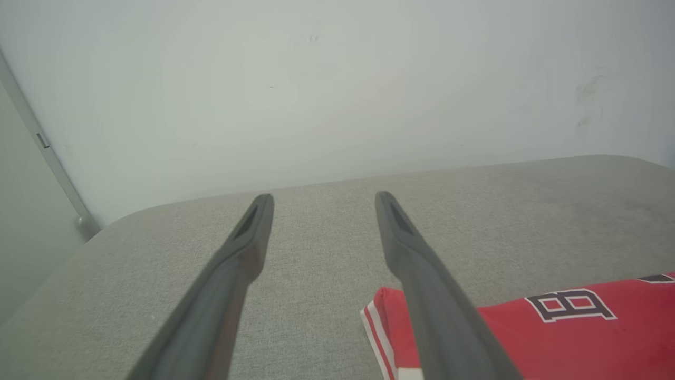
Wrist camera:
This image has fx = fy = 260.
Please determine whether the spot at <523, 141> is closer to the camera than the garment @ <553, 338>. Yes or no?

No

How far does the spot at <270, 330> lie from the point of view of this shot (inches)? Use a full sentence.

Measured from the camera, the spot at <270, 330> is 9.1 in away.

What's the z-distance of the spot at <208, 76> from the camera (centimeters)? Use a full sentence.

Looking through the camera, the spot at <208, 76> is about 57.4 cm away.

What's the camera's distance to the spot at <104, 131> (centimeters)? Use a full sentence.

In camera coordinates, the spot at <104, 131> has a depth of 60.8 cm.

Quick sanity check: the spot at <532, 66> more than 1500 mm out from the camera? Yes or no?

No

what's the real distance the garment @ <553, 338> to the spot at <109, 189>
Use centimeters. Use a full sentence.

distance from the garment @ <553, 338> to the spot at <109, 189> is roughly 94.0 cm

